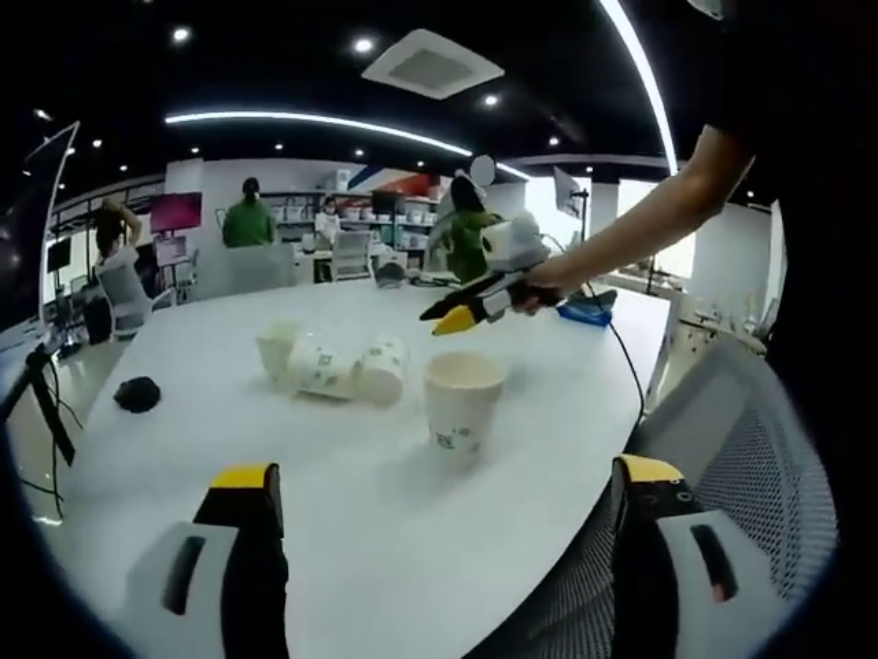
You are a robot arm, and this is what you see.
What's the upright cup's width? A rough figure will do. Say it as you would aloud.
sixty millimetres
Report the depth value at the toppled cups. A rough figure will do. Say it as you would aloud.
three hundred thirty-three millimetres
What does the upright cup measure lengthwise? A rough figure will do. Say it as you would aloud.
ninety-three millimetres
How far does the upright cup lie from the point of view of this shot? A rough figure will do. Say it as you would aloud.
two hundred twenty-four millimetres
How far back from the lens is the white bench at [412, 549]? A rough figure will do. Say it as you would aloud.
one hundred sixty-nine millimetres
